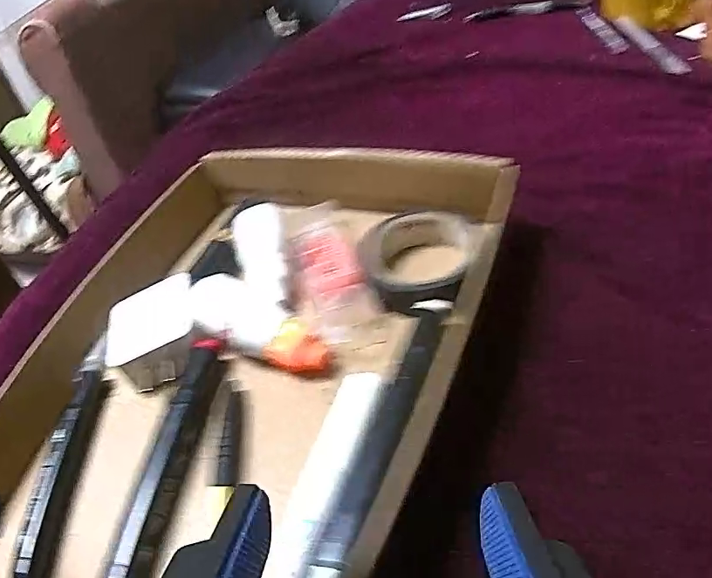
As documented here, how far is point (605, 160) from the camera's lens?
0.965 feet

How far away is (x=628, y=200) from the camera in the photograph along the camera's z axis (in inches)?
10.42

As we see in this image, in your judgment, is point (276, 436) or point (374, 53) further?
point (374, 53)

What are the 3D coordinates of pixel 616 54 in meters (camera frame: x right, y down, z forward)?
(0.221, -0.212, 0.399)

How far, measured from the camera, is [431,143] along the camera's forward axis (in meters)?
0.347

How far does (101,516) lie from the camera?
0.203m

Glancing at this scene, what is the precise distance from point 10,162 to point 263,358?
0.839 metres

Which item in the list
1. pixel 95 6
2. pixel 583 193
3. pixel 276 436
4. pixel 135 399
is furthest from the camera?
pixel 95 6

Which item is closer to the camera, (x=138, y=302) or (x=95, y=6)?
(x=138, y=302)

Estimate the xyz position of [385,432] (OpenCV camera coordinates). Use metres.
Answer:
(0.010, 0.052, 0.189)

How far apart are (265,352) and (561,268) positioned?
0.142m

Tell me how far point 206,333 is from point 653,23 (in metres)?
0.502

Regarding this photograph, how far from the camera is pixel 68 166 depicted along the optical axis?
1483 millimetres

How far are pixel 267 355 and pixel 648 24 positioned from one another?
48.9cm

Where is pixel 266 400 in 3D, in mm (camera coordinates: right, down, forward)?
(-39, 47, 226)

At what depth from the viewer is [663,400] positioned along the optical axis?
0.591ft

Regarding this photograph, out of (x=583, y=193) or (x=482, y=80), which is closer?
(x=583, y=193)

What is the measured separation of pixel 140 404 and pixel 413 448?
0.152 m

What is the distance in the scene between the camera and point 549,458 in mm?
178

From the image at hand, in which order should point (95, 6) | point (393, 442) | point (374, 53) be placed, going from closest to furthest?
point (393, 442), point (374, 53), point (95, 6)

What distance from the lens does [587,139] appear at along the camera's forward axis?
31.3 cm

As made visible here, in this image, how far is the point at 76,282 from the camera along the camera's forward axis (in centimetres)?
34.2

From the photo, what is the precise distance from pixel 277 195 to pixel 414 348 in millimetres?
159
